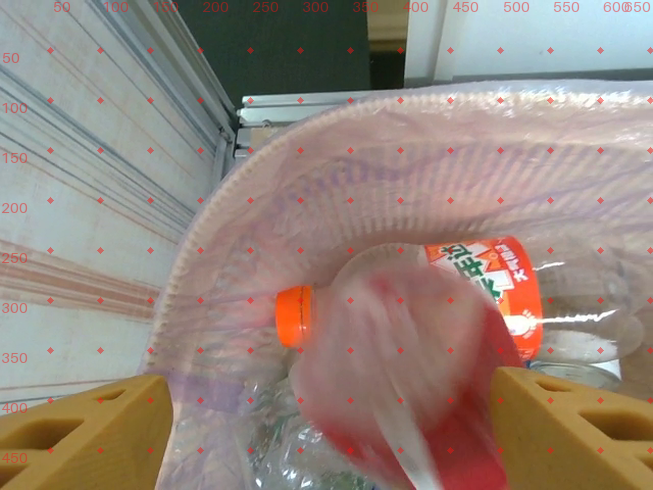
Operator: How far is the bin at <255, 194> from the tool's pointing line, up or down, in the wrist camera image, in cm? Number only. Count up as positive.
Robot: 2.7
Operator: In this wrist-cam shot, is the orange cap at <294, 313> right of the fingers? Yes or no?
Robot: No
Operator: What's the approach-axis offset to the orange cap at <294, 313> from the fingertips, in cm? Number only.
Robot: 8.1
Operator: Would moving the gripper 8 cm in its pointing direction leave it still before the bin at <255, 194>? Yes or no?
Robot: No
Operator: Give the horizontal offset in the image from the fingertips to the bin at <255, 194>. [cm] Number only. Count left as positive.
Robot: 2.4
